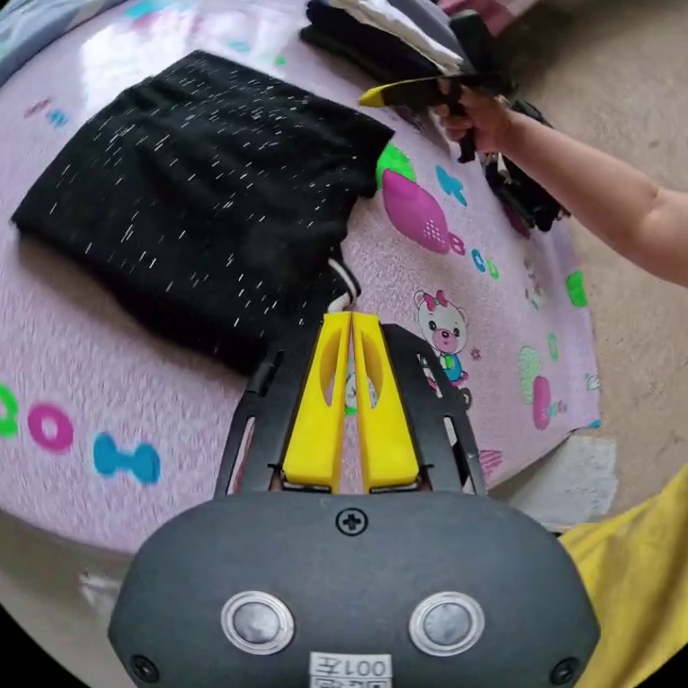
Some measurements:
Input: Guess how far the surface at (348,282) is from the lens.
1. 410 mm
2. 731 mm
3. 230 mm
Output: 3
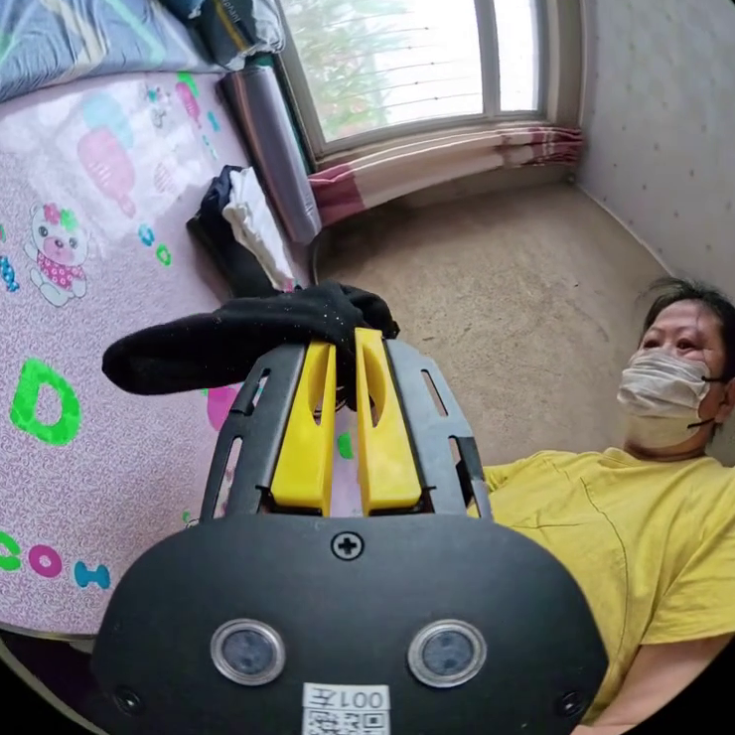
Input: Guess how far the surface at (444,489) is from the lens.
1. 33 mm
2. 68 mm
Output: 2
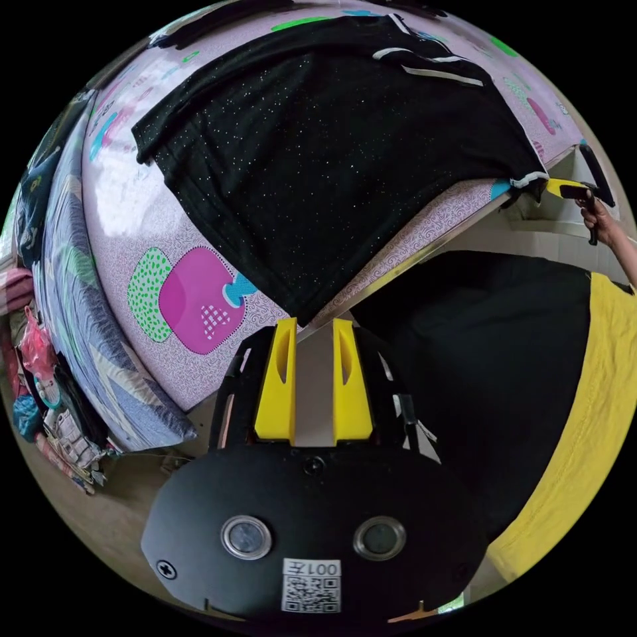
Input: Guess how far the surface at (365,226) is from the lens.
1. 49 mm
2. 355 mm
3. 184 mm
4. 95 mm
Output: 3
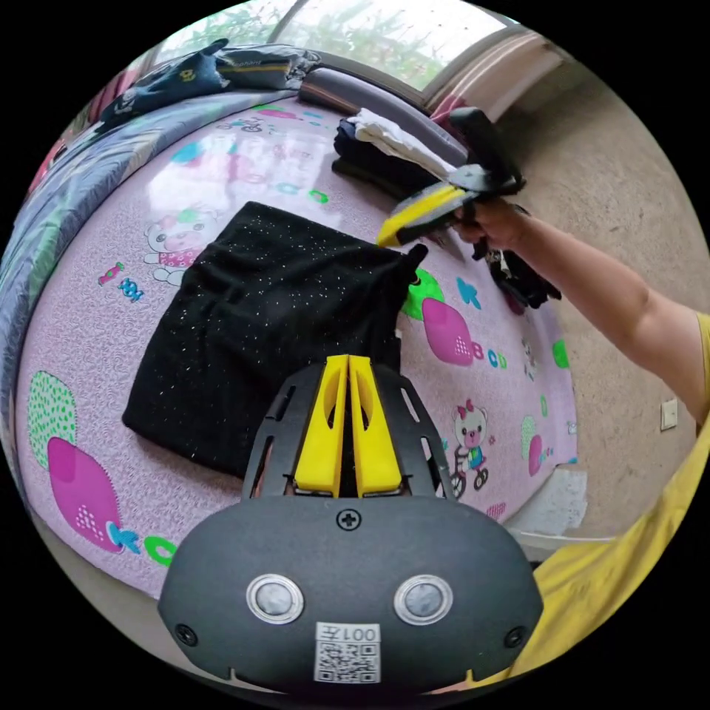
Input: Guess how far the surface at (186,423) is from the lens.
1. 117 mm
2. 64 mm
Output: 1
